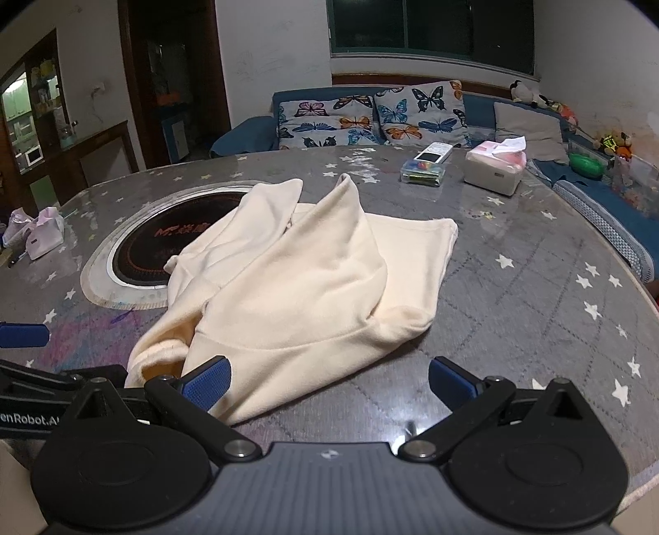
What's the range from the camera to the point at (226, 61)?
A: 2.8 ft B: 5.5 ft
B
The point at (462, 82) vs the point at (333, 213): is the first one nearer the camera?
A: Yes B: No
B
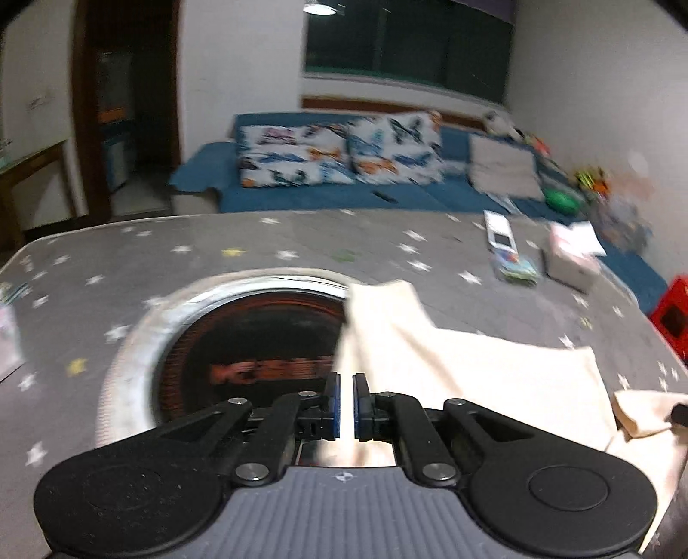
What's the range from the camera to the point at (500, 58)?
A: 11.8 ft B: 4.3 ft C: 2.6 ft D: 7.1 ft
D
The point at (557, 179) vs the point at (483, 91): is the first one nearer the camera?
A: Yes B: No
A
